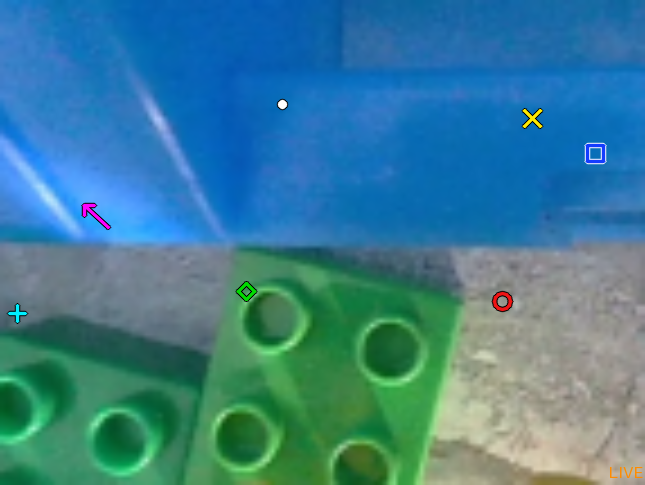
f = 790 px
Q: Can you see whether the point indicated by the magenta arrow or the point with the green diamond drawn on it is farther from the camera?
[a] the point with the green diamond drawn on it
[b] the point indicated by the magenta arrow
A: [a] the point with the green diamond drawn on it
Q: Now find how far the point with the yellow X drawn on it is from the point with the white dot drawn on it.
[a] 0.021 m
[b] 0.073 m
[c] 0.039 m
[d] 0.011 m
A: [a] 0.021 m
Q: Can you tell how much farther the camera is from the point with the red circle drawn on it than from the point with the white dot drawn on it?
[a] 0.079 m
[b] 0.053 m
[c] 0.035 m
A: [b] 0.053 m
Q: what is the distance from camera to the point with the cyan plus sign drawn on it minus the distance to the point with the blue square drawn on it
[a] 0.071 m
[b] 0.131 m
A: [a] 0.071 m
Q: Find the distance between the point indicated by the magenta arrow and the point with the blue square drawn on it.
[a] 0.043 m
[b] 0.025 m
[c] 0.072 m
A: [a] 0.043 m
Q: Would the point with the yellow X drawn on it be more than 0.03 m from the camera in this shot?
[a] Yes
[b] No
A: [a] Yes
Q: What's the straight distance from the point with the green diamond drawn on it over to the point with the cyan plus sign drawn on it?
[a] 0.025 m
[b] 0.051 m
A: [b] 0.051 m
